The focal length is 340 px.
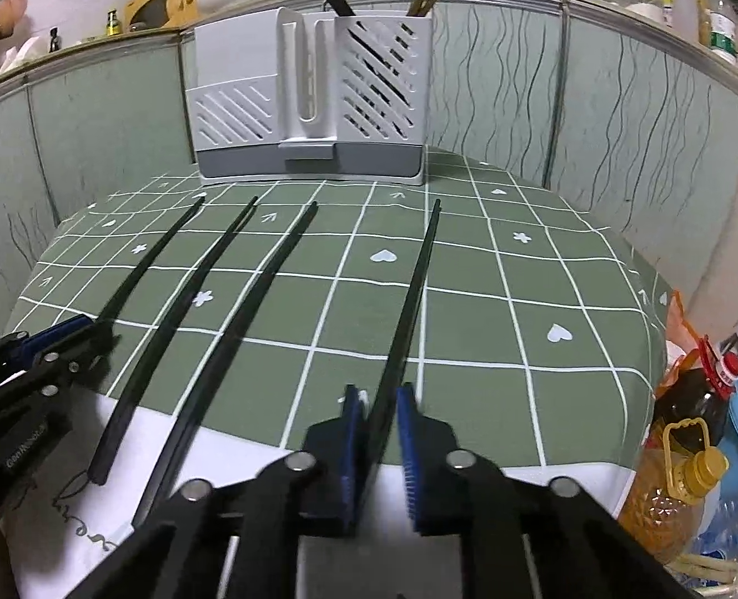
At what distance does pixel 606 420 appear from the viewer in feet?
0.374

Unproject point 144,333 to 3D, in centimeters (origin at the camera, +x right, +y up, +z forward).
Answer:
(-12.2, -1.7, 15.6)

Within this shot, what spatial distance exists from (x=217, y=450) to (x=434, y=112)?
2.099ft

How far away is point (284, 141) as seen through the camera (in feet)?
0.975

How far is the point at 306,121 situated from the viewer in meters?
0.282

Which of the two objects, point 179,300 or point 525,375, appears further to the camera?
point 179,300

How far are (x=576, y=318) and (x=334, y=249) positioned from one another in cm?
15.2

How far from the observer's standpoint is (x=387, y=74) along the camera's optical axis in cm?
24.7

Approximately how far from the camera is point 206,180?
12.93 inches

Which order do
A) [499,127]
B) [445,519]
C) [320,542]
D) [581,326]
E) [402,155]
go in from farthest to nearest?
[499,127]
[402,155]
[581,326]
[320,542]
[445,519]

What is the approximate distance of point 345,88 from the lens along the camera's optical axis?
0.260 m

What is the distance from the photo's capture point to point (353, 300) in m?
0.174

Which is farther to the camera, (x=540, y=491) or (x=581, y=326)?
(x=581, y=326)

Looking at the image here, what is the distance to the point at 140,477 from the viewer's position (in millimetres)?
95

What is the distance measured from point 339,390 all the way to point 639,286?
22.4 centimetres

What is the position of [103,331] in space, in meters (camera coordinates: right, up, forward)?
(-0.154, -0.016, 0.153)

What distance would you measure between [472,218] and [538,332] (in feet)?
0.413

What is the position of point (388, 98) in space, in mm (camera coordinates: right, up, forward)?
(17, 177, 262)

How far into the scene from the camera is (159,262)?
20.9 cm

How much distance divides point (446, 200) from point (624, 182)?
46.2 cm

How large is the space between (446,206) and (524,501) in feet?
0.799

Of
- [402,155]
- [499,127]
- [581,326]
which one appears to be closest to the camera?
[581,326]

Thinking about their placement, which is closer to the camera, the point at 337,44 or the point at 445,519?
the point at 445,519
